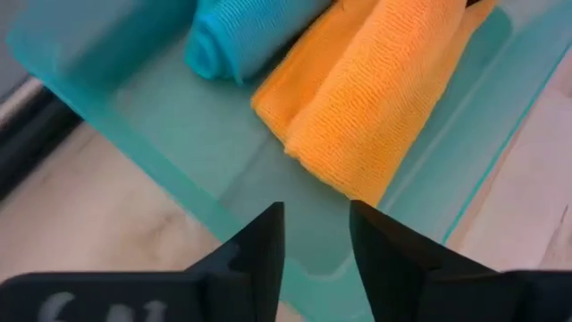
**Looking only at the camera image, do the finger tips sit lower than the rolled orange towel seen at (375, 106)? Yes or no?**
Yes.

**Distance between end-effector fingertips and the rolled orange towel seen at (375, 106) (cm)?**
6.8 centimetres.

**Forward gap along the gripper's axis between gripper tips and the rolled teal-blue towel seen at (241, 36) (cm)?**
7.2 centimetres.

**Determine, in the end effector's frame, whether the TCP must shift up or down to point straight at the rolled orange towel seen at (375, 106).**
Up.

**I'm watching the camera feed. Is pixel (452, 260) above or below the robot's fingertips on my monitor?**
Below.

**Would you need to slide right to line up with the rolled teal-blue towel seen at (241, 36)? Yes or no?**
No.

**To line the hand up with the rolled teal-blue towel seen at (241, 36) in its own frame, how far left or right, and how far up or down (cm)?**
3.5 centimetres left, 6.7 centimetres up.

